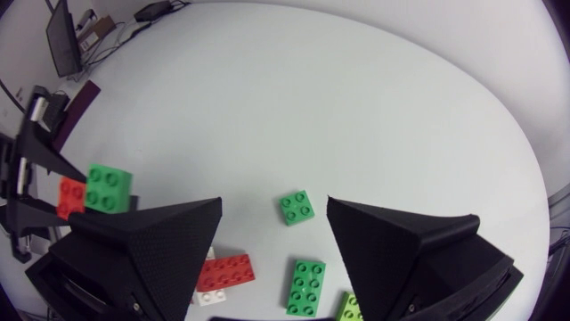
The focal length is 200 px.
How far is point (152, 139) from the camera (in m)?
0.309
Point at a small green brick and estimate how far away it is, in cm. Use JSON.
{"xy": [296, 206], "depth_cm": 21.6}
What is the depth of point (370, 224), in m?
0.070
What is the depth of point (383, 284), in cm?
5.5
